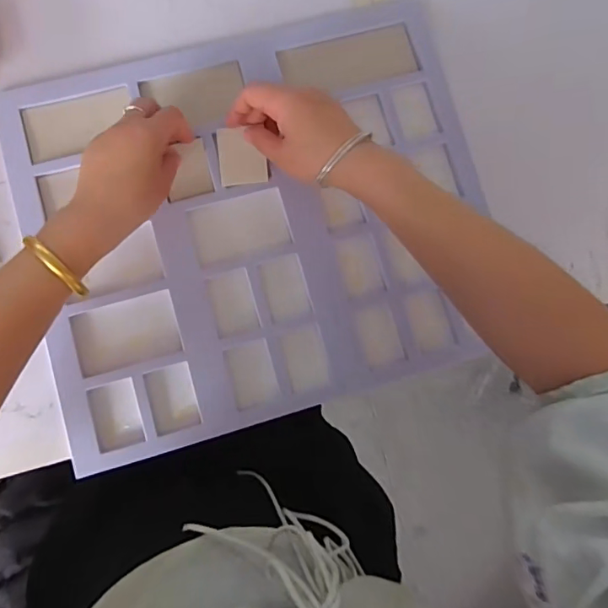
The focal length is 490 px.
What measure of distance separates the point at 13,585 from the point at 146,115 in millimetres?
443

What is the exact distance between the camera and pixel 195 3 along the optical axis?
16.82 inches

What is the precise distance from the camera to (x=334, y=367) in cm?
46.7

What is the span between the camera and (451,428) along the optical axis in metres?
1.252

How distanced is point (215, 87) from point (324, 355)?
27.1 cm

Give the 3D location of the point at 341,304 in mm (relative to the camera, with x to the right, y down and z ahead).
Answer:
(31, -4, 468)

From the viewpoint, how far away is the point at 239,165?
1.422 ft

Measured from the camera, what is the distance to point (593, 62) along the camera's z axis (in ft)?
1.853

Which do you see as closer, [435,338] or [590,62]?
[435,338]

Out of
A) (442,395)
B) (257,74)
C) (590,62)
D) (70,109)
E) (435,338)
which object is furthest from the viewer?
(442,395)

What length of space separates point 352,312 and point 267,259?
92 mm

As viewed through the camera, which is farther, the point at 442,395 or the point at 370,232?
the point at 442,395

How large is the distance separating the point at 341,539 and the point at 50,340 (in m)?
0.299

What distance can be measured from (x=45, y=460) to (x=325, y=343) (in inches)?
10.47

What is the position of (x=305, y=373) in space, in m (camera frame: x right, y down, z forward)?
(-0.003, 0.057, 0.465)

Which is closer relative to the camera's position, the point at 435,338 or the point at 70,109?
the point at 70,109

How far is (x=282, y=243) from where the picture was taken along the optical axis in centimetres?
45.3

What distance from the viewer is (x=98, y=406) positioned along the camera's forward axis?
16.86 inches

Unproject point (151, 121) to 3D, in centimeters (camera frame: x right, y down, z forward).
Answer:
(-12.3, -14.7, 35.8)

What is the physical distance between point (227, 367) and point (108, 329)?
0.365ft

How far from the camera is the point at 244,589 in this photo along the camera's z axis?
0.401 m

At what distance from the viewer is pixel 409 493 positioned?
128.4 centimetres

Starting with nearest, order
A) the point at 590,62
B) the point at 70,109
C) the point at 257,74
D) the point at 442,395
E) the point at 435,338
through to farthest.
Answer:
the point at 70,109
the point at 257,74
the point at 435,338
the point at 590,62
the point at 442,395
